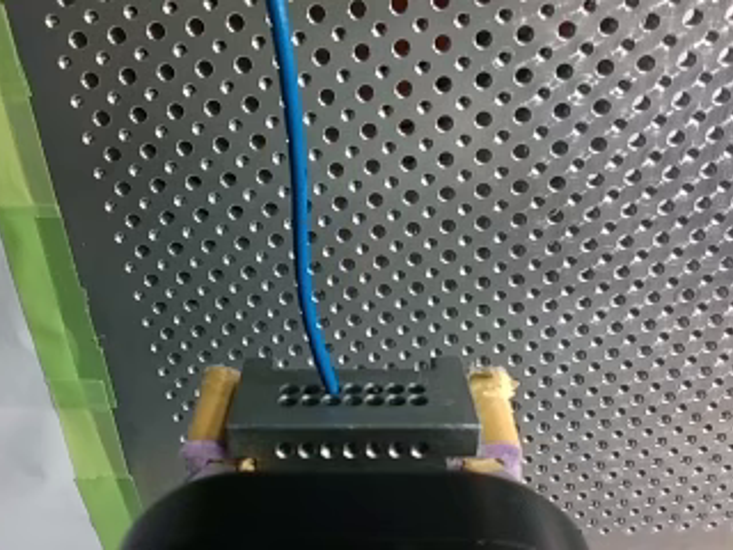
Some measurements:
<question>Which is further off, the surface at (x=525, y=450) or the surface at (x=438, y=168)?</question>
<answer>surface at (x=525, y=450)</answer>
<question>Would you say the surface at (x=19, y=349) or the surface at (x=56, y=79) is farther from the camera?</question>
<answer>surface at (x=19, y=349)</answer>
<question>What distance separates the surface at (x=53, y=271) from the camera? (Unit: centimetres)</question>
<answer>41.2</answer>
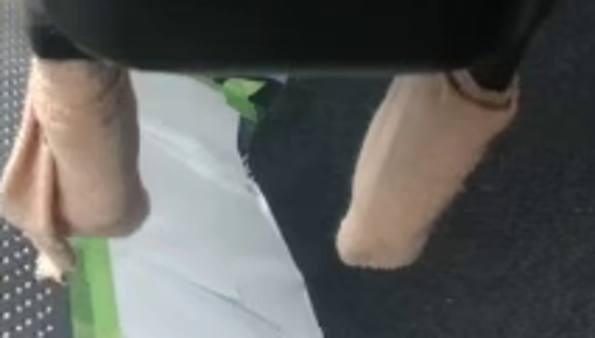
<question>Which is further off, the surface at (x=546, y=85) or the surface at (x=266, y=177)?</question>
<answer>surface at (x=266, y=177)</answer>
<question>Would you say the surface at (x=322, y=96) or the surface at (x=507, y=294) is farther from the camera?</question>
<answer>surface at (x=322, y=96)</answer>
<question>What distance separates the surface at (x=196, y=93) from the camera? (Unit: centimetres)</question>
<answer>122.4</answer>
